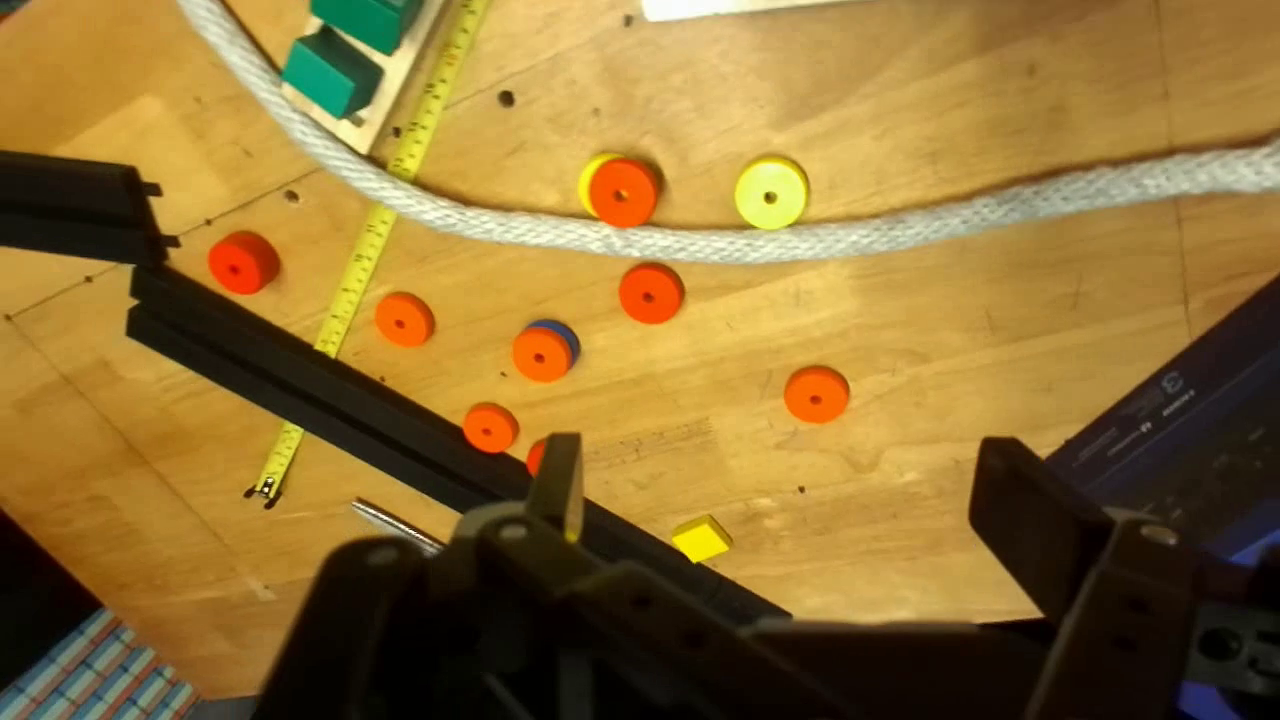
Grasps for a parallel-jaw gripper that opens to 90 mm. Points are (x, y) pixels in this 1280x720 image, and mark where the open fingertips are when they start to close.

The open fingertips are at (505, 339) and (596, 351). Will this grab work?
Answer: Yes

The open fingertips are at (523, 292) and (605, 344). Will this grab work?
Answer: No

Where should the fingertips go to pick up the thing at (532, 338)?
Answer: [[507, 319], [589, 368]]

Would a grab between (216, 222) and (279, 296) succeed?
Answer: Yes

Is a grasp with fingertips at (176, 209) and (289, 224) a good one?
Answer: No

